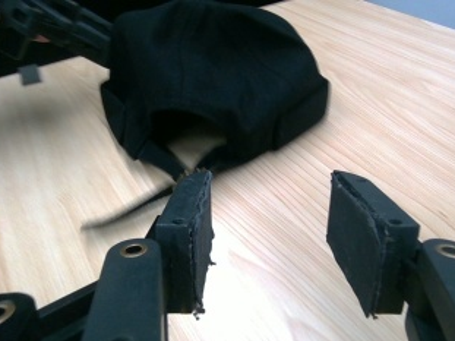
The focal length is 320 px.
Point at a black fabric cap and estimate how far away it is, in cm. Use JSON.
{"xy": [212, 62], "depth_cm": 23.5}
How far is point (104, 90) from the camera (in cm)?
28.4
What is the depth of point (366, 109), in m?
0.311
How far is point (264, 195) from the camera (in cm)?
23.5
